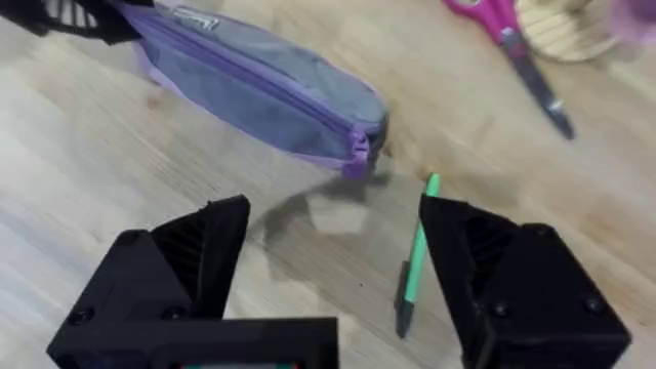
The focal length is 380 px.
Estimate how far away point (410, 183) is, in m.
0.335
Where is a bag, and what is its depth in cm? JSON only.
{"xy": [260, 81], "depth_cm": 23.8}
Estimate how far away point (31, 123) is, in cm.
33.4
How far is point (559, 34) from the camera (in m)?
0.332
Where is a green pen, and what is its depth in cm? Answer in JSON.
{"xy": [411, 268], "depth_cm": 32.7}
